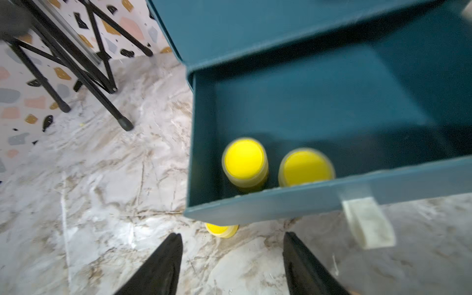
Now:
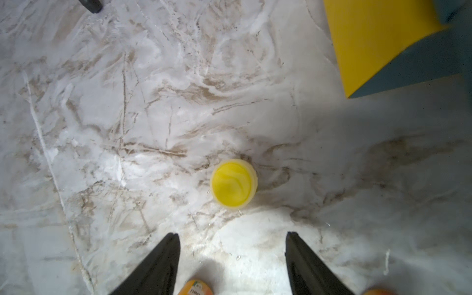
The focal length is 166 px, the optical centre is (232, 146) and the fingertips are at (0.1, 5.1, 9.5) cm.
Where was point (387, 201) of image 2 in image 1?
[321, 218]
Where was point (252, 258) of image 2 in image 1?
[241, 289]
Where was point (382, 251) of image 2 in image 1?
[330, 255]
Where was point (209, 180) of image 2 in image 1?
[203, 228]
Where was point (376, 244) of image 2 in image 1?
[325, 251]
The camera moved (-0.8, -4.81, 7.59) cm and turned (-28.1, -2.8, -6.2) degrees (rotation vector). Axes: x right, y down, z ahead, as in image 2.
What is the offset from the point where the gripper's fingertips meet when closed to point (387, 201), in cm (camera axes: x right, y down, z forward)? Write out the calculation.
Same point in image 1: (321, 218)
Lens distortion: small
Without the rotation = (321, 218) rotated by (28.1, 2.8, 6.2) degrees = (319, 142)
Disparity in x = 319 - 387 = -68 px
Pixels from centre = 319 - 232 = 87 px
Depth = (focal length · move right - pixels from centre · move ahead) / disparity = (166 · (-0.8) - 87 · 7.59) / (-68) = (-132.8 - 660.33) / (-68) = -793.13 / (-68) = 11.7 cm
Right of the camera ≈ 11.0 cm
Down from the camera ≈ 3.6 cm
From the fingertips = (right, down, depth) - fingertips = (11.0, 3.6, 11.7) - (0.1, 5.1, 9.5) = (10.9, -1.5, 2.2) cm
Between the fingers? no
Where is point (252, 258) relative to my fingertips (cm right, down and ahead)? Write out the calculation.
Same point in image 1: (241, 289)
Lens distortion: small
Without the rotation = (241, 289) rotated by (28.1, 2.8, 6.2) degrees = (238, 184)
Disparity in y = 184 - 258 = -74 px
Pixels from centre = 184 - 146 = 38 px
Depth = (focal length · move down - pixels from centre · move ahead) / disparity = (166 · (-4.81) - 38 · 7.59) / (-74) = (-798.46 - 288.42) / (-74) = -1086.88 / (-74) = 14.7 cm
Right of the camera ≈ 1.8 cm
Down from the camera ≈ 9.3 cm
From the fingertips = (right, down, depth) - fingertips = (1.8, 9.3, 14.7) - (0.1, 5.1, 9.5) = (1.7, 4.2, 5.2) cm
Between the fingers? no
